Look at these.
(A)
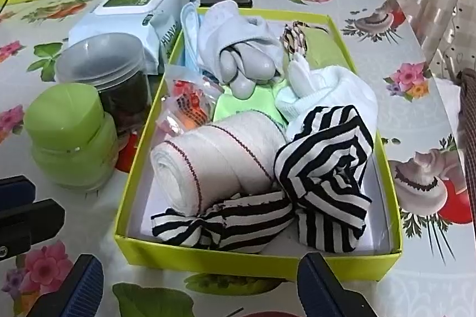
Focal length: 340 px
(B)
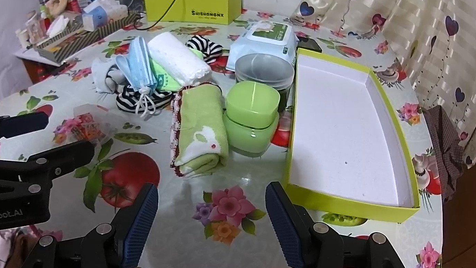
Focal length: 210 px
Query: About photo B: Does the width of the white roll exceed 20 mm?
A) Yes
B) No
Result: A)
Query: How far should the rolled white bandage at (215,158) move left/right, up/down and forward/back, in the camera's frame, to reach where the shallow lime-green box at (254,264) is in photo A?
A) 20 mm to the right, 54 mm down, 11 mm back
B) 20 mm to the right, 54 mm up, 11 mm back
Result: A)
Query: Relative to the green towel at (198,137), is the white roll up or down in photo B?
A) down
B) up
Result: B)
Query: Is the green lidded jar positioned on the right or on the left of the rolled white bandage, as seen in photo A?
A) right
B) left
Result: B)
